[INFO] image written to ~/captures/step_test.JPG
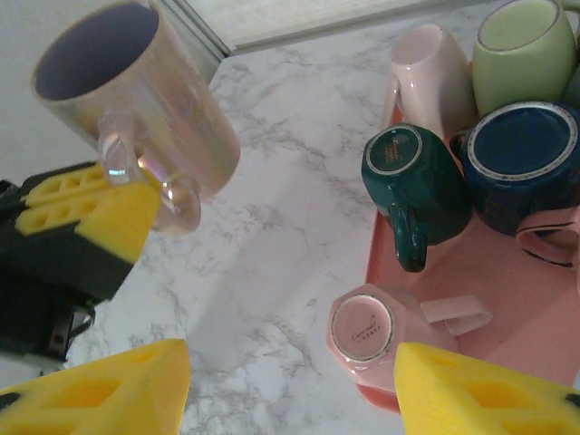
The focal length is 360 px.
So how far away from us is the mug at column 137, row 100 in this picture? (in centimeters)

18.5 cm, roughly.

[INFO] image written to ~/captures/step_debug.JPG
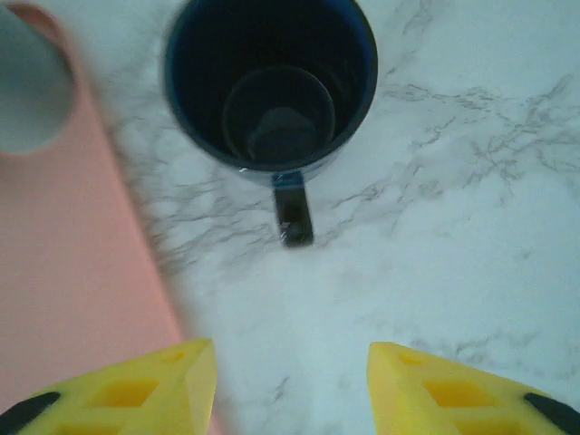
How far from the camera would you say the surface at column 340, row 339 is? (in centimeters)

Looks like 22.6 cm.

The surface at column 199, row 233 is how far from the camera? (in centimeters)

23.0 cm, roughly.

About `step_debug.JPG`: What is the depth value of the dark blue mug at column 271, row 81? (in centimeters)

It's roughly 22.5 cm from the lens.

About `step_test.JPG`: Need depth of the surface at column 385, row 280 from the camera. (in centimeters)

It's roughly 36.8 cm from the lens.

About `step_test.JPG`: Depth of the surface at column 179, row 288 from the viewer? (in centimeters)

The depth is 55.2 cm.

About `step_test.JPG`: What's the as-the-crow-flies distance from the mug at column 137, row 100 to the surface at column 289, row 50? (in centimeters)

54.4 cm or so.

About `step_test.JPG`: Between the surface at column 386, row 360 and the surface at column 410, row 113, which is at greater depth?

The surface at column 410, row 113 is more distant.

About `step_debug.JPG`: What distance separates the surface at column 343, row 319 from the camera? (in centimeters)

It's 22.6 cm away.

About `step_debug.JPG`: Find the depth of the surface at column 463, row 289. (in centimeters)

Looks like 22.5 cm.

